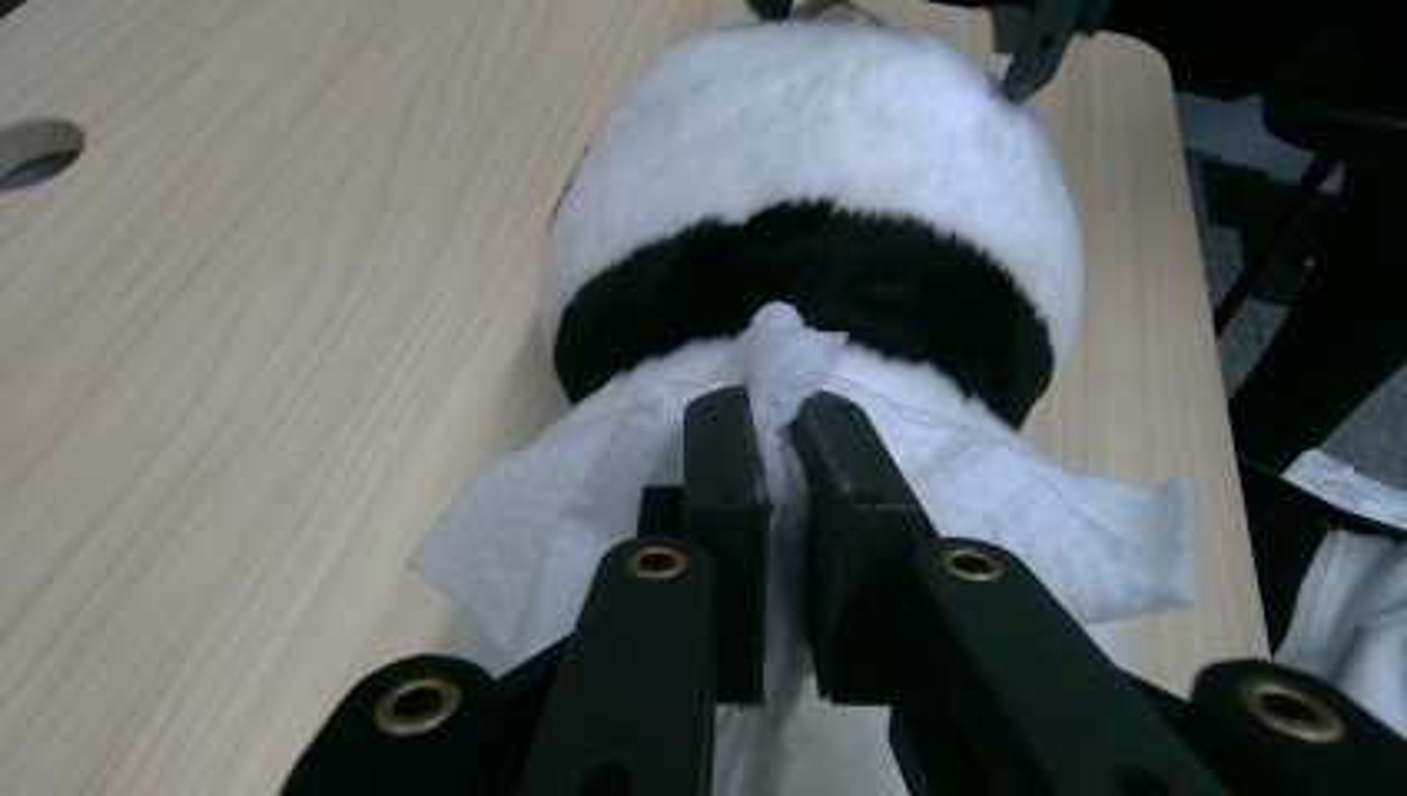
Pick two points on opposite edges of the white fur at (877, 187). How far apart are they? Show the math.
Physical size ≈ 11.9 cm
Edge pixels: (575, 179), (1063, 192)
Size in pixels = √((1063 - 575)² + (192 - 179)²) = 488 px
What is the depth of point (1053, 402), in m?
0.267
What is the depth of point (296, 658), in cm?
20.9
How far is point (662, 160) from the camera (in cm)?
16.8
